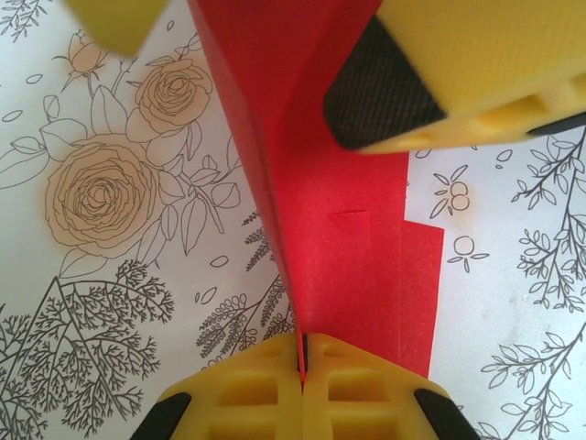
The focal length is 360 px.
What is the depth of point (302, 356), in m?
0.076
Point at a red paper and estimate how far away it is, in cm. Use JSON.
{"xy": [359, 268], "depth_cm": 10.2}
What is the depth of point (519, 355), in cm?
9.4
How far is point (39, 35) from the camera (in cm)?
13.3
